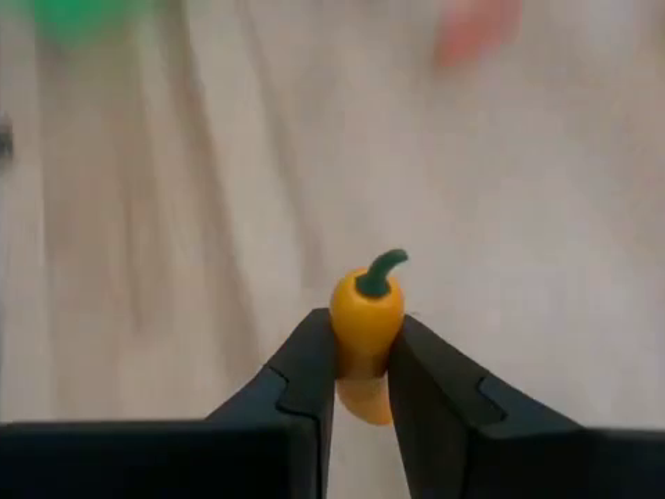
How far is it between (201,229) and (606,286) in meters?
0.224

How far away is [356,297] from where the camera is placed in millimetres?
95

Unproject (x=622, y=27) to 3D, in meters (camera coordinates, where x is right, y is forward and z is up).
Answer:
(0.160, 0.249, 0.122)

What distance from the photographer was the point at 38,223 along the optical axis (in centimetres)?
31.7

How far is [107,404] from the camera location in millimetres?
261

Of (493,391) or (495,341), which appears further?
(495,341)

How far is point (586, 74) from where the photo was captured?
0.807 feet

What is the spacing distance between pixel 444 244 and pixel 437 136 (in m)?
0.065

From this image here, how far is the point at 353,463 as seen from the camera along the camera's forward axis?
21.8 centimetres

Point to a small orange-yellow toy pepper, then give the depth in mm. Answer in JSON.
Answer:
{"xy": [367, 312], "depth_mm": 93}

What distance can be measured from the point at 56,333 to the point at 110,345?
0.044 m

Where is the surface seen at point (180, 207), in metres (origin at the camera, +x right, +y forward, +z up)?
(-0.098, 0.289, 0.027)

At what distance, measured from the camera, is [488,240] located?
23.4cm

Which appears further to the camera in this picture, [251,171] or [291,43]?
[291,43]

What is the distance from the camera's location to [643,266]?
0.212 meters

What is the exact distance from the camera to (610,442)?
0.036 metres

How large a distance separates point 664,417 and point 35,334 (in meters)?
0.351

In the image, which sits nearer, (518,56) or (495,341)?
(495,341)
